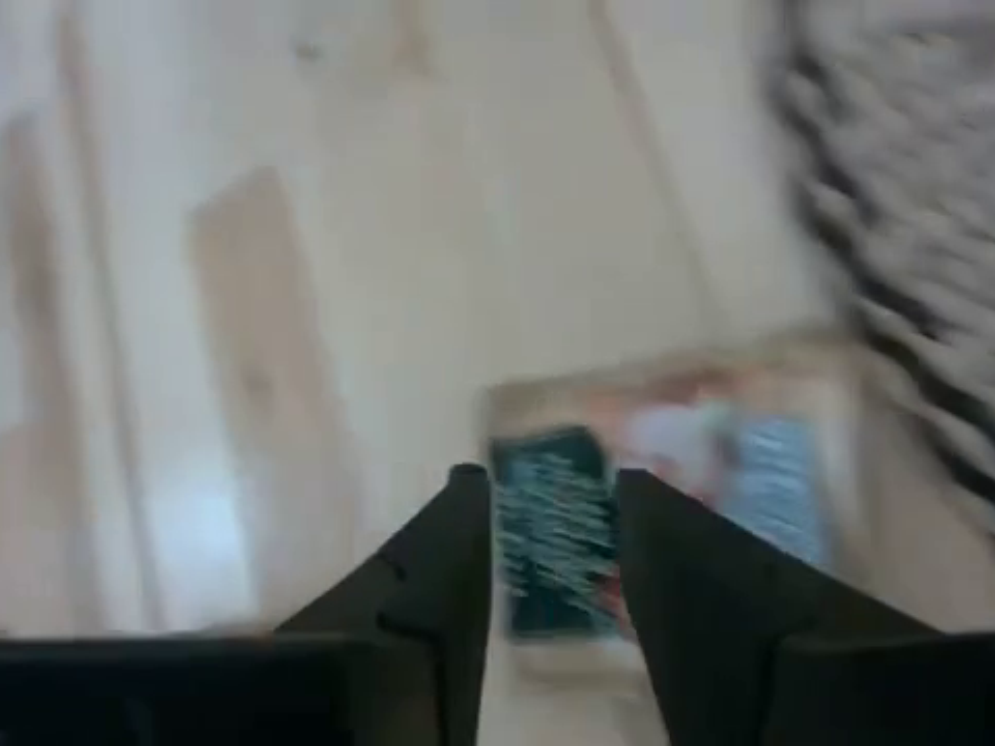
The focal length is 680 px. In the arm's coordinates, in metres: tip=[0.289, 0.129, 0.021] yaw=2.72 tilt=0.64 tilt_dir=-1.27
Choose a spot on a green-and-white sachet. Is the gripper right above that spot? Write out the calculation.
Green-and-white sachet: pixel (552, 527)
Going straight down, the gripper lands at: (613, 481)
Gap right in the picture ≈ -0.014 m
Gap up in the picture ≈ -0.010 m
Picture right, in the arm's axes = (cos(yaw), sin(yaw)) = (cos(2.72), sin(2.72)) = (-0.912, 0.409)
Picture up, in the arm's axes = (-sin(yaw), cos(yaw)) = (-0.409, -0.912)
Move = gap right × picture right + gap up × picture up = -0.014 × (-0.912, 0.409) + (-0.010) × (-0.409, -0.912) = (0.017, 0.003) m
New position = tip + move = (0.289, 0.129) + (0.017, 0.003) = (0.306, 0.132) m
Length of the move = √(0.017² + 0.003²) = 0.017 m
Lined up (within 0.02 m)? 0.017 < 0.02, so yes
